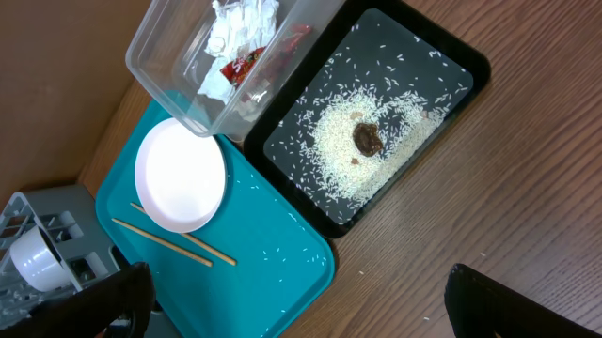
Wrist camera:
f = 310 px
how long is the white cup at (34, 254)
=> about 100 mm
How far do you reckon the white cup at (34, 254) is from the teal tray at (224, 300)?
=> about 312 mm
